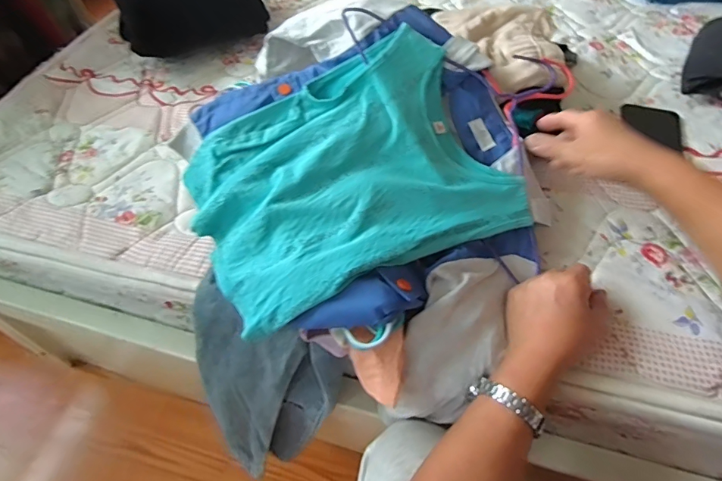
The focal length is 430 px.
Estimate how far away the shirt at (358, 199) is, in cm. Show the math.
Endpoints: (226, 300), (516, 175)
Real size ≈ 35.7 cm
Size in the image = √((516 - 226)² + (300 - 175)²) = 316 px
Distance = focal length · real size / size in the image = 430 · 35.7 / 316 = 48.6 cm
